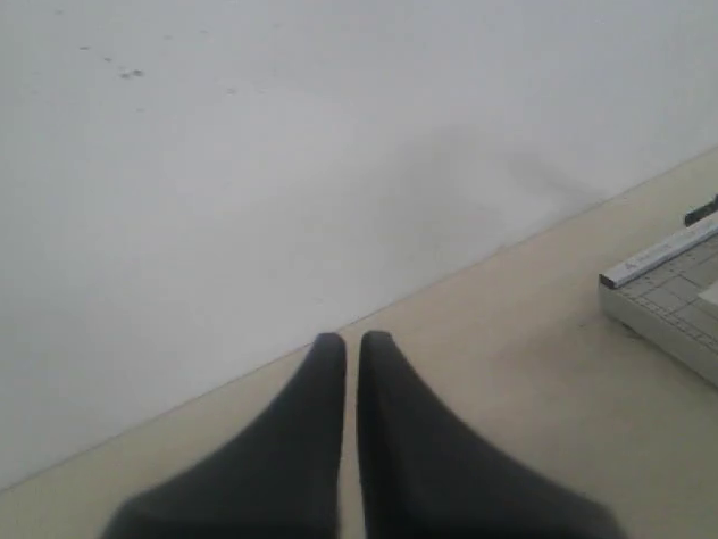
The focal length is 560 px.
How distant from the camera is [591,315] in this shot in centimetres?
55.3

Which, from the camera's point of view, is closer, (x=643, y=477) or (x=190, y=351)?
(x=643, y=477)

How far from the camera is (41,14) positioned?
1.253 feet

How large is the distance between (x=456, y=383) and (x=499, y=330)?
7.9 centimetres

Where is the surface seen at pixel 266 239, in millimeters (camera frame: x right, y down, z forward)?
(-90, -29, 540)

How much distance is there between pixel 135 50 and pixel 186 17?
4.6 cm

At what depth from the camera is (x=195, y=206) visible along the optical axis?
1.631 feet

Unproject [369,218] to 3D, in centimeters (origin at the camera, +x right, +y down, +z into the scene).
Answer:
(1.1, -5.2, 57.2)

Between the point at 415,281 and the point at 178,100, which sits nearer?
the point at 178,100

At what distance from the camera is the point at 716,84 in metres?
0.66

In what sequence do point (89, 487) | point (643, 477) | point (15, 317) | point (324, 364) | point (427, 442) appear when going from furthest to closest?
point (89, 487) → point (15, 317) → point (643, 477) → point (324, 364) → point (427, 442)

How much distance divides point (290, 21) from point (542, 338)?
1.208 ft

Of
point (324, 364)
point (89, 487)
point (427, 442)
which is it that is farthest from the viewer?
point (89, 487)

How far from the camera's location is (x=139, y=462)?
56.8cm

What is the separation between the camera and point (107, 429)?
579 mm

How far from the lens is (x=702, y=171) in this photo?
696mm

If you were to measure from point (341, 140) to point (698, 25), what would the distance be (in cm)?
42.1

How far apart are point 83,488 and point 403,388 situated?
581 millimetres

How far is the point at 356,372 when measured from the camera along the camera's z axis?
117mm

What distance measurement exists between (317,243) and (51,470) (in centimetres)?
36.1

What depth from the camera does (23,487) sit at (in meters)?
0.58

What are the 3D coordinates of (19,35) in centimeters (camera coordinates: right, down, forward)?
(-23.5, -16.2, 38.4)

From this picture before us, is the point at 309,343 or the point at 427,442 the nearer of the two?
the point at 427,442
